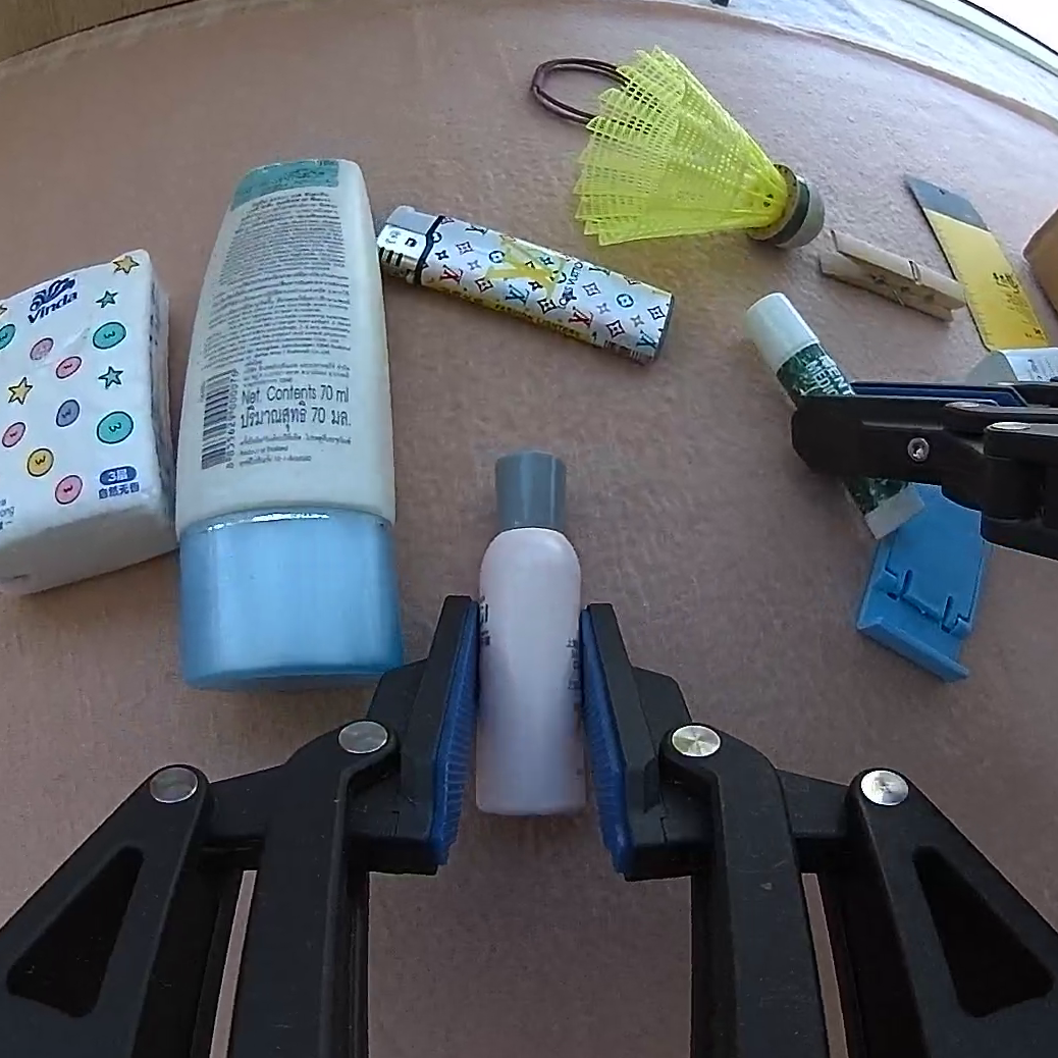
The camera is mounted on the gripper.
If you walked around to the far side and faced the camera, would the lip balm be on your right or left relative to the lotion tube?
Left
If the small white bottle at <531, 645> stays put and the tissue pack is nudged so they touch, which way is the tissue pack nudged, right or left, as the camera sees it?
Right
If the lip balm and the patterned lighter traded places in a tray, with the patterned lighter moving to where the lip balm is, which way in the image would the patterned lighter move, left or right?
Right
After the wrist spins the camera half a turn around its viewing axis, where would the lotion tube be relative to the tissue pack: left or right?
Left
